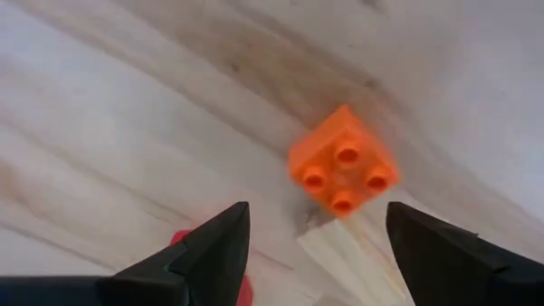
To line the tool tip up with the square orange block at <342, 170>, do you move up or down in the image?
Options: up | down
up
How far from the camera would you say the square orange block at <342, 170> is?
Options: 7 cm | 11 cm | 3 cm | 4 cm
11 cm
